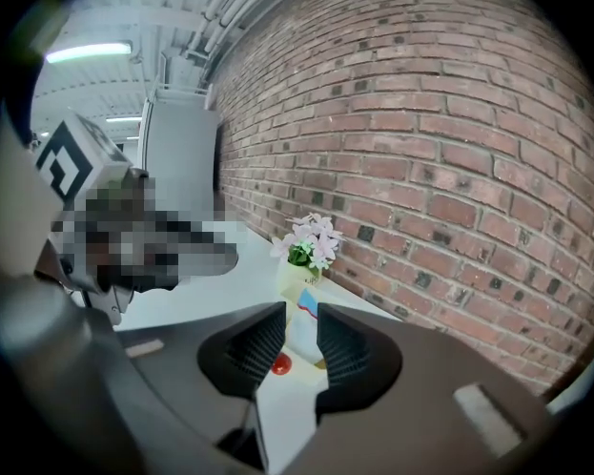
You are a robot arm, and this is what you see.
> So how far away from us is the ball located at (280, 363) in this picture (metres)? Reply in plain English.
Relative to the camera, the ball located at (280, 363) sits at a depth of 0.160 m.
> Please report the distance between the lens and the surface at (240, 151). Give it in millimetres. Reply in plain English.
The surface at (240, 151) sits 736 mm from the camera.
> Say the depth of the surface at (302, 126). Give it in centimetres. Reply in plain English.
From the viewpoint of this photo, the surface at (302, 126) is 41.4 cm away.
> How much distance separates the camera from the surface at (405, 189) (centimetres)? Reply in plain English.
The camera sees the surface at (405, 189) at a depth of 26.2 cm.
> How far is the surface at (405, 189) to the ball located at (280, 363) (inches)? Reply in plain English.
The Euclidean distance from the surface at (405, 189) to the ball located at (280, 363) measures 15.6 in.
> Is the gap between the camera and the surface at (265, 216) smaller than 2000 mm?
Yes
